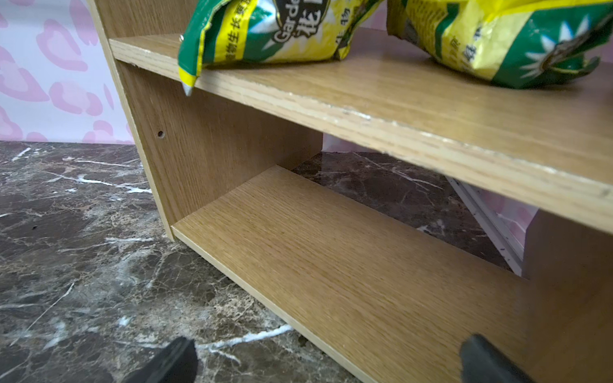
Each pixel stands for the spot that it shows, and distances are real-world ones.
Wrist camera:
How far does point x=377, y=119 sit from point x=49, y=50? 56.8 centimeters
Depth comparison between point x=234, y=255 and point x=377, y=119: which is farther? point x=234, y=255
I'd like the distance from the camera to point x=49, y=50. 44.3 centimeters
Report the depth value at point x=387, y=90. 12.1 centimeters
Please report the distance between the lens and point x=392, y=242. 26.3 centimeters
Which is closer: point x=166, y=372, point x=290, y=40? point x=166, y=372
